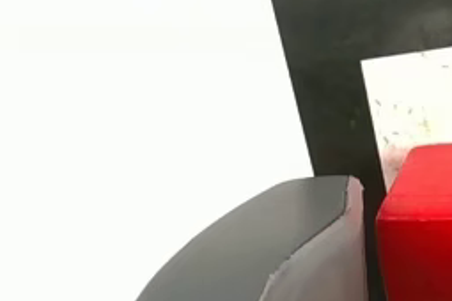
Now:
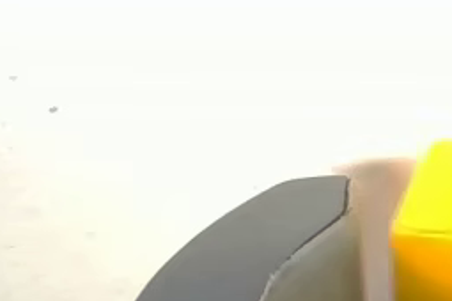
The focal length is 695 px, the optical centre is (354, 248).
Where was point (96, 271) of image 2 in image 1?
out of view
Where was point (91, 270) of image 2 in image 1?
out of view
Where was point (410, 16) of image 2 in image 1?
out of view
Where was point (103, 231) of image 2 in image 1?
out of view
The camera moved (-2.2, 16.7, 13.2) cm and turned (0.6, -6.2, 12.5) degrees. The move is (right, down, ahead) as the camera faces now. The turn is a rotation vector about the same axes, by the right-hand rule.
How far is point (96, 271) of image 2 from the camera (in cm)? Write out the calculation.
Match in image 1: out of view, so can't triangulate
Depth ~ 19.6 cm
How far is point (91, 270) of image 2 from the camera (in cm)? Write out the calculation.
Match in image 1: out of view, so can't triangulate
Depth ~ 19.6 cm
